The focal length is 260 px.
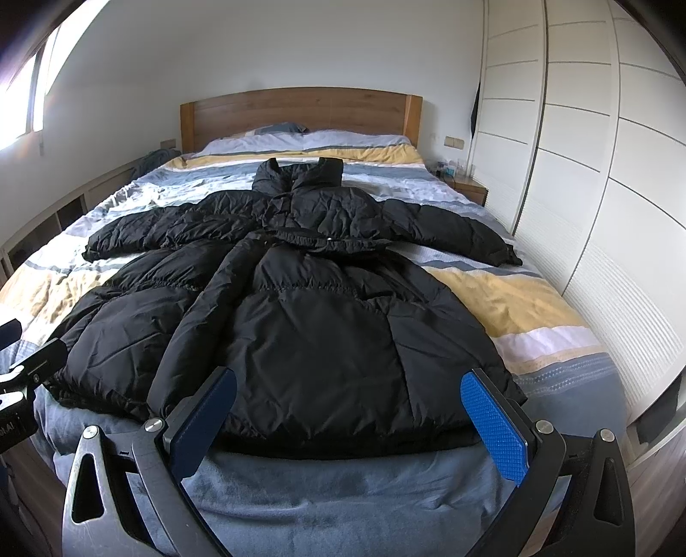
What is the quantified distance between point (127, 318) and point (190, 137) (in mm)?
2091

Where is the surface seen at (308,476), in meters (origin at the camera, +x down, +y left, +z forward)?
(0.154, 0.034, 0.183)

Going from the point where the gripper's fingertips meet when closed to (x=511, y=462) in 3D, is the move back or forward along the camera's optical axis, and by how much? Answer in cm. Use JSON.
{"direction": "back", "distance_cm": 7.2}

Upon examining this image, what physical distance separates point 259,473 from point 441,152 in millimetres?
2218

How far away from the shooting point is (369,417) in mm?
190

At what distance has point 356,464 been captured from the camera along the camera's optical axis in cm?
19.4

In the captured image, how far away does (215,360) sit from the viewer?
0.216 m

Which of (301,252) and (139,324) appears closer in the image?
(139,324)

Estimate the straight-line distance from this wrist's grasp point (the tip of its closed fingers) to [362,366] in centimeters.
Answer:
10.7

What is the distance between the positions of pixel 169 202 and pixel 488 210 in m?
1.902

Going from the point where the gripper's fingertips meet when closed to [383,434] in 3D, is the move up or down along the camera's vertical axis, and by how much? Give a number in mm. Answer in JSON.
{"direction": "down", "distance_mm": 74}

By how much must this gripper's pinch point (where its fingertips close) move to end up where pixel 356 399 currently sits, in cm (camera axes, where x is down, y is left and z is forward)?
(4.9, -0.5, 7.3)

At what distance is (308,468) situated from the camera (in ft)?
0.613

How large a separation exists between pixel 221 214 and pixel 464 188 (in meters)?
1.625

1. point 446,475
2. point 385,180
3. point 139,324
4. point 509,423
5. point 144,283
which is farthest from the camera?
point 385,180

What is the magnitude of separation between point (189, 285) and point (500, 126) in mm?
2002

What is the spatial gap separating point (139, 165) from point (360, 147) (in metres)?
1.694

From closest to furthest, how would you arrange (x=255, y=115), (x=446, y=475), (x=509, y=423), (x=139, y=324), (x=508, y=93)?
(x=509, y=423), (x=446, y=475), (x=139, y=324), (x=508, y=93), (x=255, y=115)

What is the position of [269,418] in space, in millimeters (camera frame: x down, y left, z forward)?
(95, 60, 179)

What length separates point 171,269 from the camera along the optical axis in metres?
0.307

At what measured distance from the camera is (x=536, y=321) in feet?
1.244

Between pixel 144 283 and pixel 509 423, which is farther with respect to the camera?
pixel 144 283

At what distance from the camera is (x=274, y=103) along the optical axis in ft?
4.908

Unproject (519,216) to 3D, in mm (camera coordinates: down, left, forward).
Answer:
(-477, -1057, 1344)

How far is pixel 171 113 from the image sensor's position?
4.574 ft

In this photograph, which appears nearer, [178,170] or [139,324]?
[139,324]

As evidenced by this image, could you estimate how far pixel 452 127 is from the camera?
1.672 metres
